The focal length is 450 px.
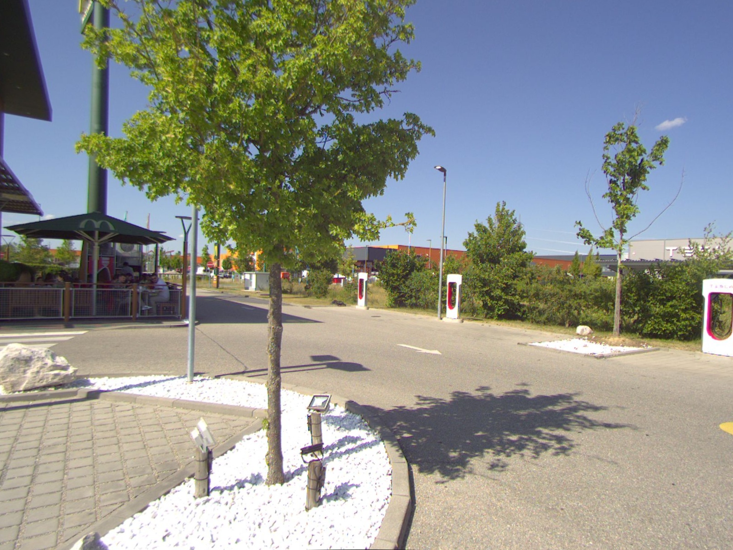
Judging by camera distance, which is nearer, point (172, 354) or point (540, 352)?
point (172, 354)

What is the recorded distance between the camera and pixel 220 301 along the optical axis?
22.1 metres

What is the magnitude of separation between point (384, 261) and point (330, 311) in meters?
6.69

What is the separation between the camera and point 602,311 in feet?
50.0

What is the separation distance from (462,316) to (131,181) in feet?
53.6

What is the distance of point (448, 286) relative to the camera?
21607 millimetres

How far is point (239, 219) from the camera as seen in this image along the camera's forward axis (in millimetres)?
2626

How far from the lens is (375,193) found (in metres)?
3.09

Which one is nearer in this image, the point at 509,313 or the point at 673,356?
the point at 673,356

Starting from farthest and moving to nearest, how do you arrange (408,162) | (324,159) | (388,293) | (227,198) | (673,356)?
(388,293), (673,356), (324,159), (408,162), (227,198)

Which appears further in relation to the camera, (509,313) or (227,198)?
(509,313)

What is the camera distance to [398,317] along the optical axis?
58.1 ft

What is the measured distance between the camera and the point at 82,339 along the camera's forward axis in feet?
30.0

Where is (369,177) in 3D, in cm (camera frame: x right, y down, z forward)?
(2, -70, 338)

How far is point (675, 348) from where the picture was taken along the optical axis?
37.3 feet

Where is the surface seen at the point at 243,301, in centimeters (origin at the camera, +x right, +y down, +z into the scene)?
(-616, 131, 2270)

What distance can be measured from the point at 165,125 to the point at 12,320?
478 inches

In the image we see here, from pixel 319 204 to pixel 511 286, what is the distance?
17.2 meters

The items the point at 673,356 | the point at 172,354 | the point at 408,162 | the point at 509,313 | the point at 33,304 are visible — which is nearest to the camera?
the point at 408,162

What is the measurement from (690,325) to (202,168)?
15.3 m

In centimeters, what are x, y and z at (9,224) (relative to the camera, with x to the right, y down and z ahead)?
(-907, -123, 1147)

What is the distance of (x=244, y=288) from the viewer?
38270 mm

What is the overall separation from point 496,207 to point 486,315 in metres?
8.12
